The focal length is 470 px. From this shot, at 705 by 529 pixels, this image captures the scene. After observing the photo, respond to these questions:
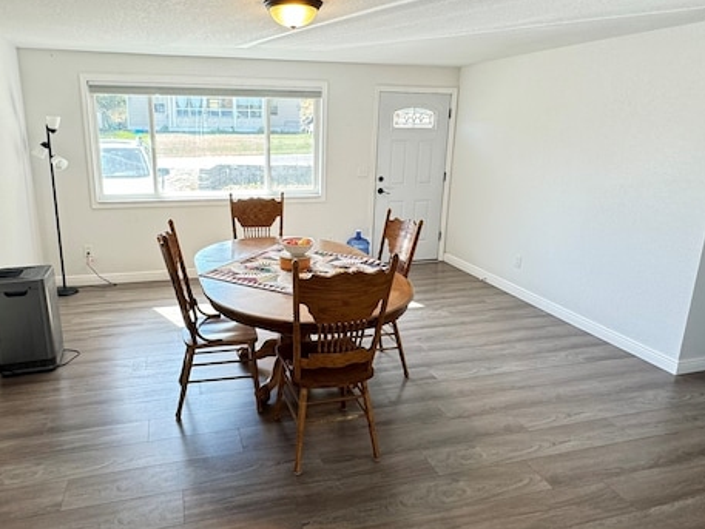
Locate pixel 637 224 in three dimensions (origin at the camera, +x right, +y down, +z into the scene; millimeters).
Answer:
(1967, -290, 3534)

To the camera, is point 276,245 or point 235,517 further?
point 276,245

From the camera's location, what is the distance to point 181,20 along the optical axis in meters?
2.79

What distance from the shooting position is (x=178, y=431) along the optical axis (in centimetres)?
239

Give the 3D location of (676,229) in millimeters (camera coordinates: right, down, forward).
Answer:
(2064, -238, 3296)

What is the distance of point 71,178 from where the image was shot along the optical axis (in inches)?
165

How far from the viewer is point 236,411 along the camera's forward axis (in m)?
2.62

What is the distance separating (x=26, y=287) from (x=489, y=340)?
3247mm

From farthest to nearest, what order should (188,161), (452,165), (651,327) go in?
(452,165) > (188,161) > (651,327)

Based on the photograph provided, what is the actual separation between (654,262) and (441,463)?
218 centimetres

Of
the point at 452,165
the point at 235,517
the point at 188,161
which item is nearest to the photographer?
the point at 235,517

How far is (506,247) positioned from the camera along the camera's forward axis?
15.9 ft

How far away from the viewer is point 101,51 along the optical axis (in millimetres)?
3922

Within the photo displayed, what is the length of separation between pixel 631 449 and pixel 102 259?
448cm

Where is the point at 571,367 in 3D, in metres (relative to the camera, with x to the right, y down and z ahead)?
(1.45, 0.69, 3.39)

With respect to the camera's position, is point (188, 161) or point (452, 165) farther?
point (452, 165)

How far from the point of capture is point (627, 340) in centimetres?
369

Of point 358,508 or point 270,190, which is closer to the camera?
point 358,508

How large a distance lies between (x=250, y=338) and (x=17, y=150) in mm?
2904

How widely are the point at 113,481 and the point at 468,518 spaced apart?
1547 mm

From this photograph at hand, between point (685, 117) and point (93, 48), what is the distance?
4468 millimetres

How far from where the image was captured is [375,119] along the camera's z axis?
16.8 feet

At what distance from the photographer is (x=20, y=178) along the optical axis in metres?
3.69
